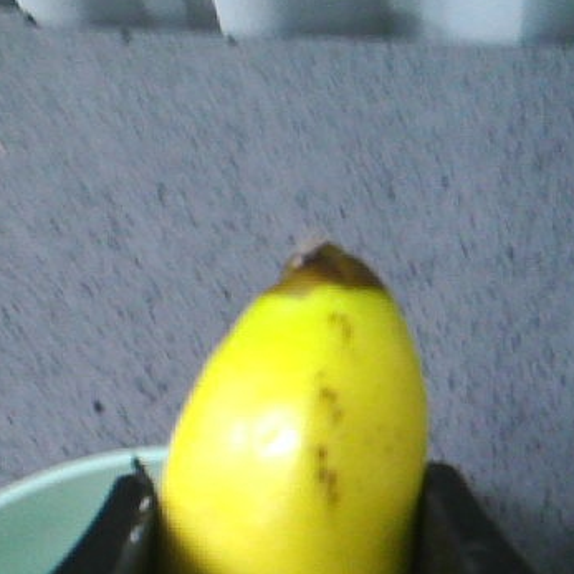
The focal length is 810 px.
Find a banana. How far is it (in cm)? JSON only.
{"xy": [290, 485], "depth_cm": 8.8}
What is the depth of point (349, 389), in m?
0.09
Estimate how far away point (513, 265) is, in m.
0.34
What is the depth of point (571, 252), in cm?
33.8
